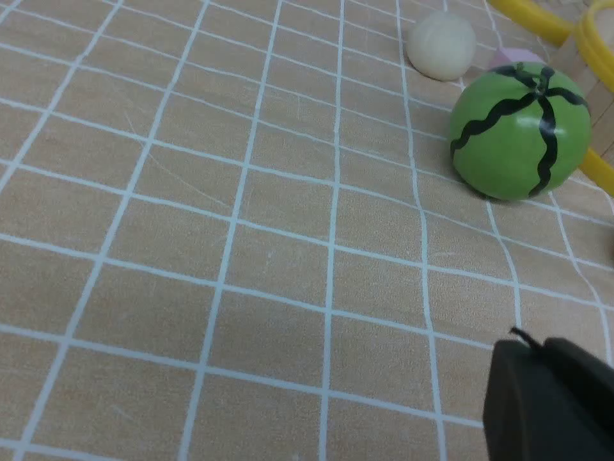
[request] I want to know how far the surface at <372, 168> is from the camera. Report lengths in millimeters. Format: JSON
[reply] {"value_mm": 330}
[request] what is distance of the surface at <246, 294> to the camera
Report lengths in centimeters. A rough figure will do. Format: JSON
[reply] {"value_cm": 24}
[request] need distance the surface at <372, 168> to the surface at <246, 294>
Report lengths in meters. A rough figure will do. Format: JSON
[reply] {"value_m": 0.12}
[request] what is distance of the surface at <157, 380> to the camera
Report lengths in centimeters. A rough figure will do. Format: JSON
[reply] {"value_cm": 20}
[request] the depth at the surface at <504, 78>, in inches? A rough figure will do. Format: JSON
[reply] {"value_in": 12}
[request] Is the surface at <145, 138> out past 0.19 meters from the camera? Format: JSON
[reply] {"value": true}
